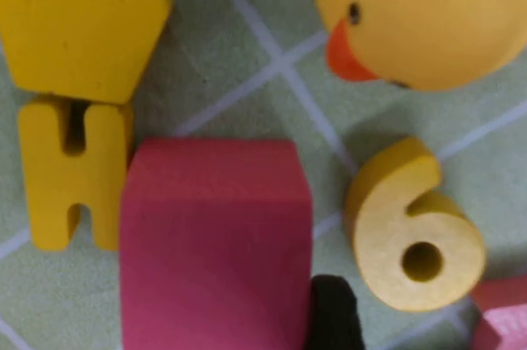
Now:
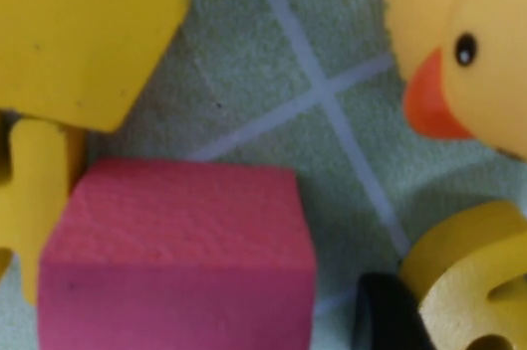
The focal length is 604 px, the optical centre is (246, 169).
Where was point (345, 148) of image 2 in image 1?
[304, 106]
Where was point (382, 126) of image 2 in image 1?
[330, 86]
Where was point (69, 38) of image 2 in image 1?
[87, 37]
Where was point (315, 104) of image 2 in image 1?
[276, 74]
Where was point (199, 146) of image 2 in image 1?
[192, 115]
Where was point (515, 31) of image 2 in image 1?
out of view
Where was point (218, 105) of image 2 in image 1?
[203, 82]
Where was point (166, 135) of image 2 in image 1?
[166, 108]
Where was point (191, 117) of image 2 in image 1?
[184, 93]
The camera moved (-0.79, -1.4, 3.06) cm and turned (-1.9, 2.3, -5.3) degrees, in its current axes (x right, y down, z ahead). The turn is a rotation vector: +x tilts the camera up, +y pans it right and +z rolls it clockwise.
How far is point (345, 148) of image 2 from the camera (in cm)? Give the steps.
Same point in image 1: (304, 106)
Lens distortion: small
Without the rotation = (304, 106) rotated by (1.9, -2.3, 5.3) degrees = (286, 90)
Parallax in x = 286 - 345 = -59 px
Pixels from centre = 286 - 246 = 40 px
Depth = (focal length * move right - pixels from centre * move ahead) / parallax = (604 * (-0.79) - 40 * 3.06) / (-59) = (-477.16 - 122.4) / (-59) = -599.56 / (-59) = 10.2 cm
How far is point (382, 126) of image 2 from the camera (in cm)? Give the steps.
Same point in image 1: (330, 86)
Lens distortion: small
Without the rotation = (330, 86) rotated by (1.9, -2.3, 5.3) degrees = (314, 73)
Parallax in x = 314 - 382 = -68 px
Pixels from centre = 314 - 246 = 68 px
Depth = (focal length * move right - pixels from centre * move ahead) / parallax = (604 * (-0.79) - 68 * 3.06) / (-68) = (-477.16 - 208.08) / (-68) = -685.24 / (-68) = 10.1 cm
